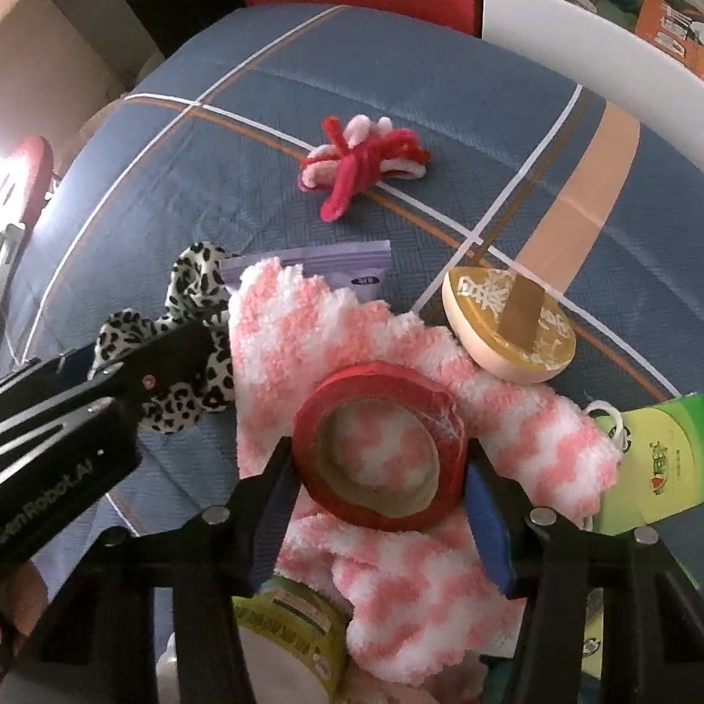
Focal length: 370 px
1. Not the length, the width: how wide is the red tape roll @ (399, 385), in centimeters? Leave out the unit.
5.2
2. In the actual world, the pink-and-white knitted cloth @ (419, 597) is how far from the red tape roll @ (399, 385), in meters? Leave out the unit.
0.067
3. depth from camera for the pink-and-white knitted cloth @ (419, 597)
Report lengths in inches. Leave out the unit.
3.7
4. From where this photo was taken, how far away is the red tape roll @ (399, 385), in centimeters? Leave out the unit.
10.4
